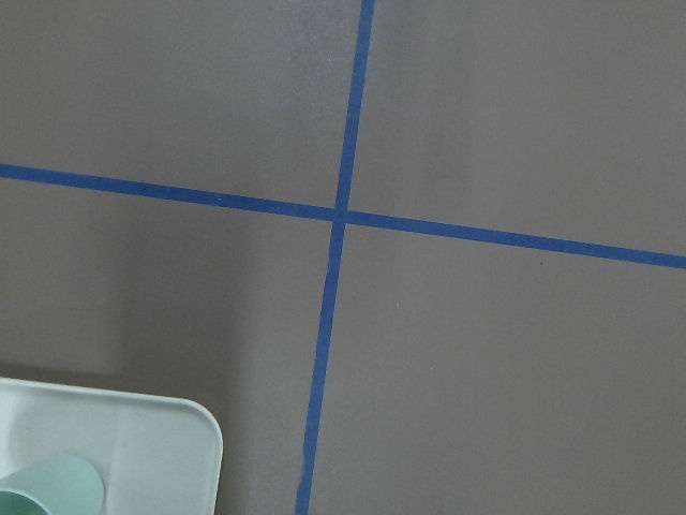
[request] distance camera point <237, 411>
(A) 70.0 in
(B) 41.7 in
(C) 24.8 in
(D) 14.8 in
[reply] D
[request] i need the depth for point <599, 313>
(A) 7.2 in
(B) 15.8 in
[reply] B
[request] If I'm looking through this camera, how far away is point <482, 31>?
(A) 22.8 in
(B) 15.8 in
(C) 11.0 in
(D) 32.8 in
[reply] B
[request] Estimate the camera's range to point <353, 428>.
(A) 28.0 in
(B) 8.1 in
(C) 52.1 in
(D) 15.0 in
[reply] D
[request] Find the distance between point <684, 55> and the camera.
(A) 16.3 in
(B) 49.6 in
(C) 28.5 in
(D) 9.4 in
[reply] A
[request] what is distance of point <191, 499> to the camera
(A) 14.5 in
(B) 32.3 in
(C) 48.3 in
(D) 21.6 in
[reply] A
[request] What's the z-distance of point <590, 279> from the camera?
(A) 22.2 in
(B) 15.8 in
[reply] B
